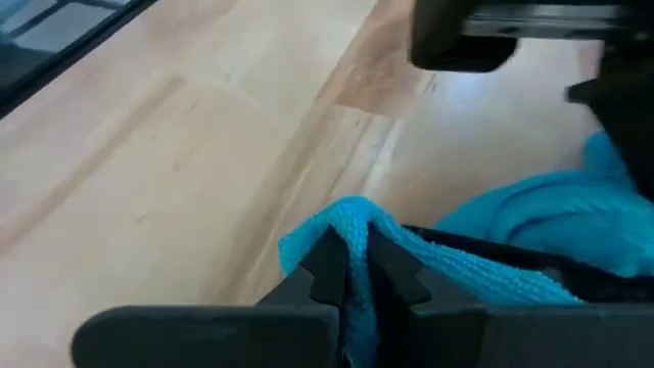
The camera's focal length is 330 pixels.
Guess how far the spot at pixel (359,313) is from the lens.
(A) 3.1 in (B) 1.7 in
A
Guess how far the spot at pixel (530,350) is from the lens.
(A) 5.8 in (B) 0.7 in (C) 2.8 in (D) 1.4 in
D
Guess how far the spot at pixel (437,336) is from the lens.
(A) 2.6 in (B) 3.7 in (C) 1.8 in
C
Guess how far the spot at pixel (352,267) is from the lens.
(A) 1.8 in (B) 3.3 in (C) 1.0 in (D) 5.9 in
B
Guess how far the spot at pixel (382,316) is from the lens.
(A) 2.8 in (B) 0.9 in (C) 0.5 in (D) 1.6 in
A
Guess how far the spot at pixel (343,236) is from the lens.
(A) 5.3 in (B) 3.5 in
B
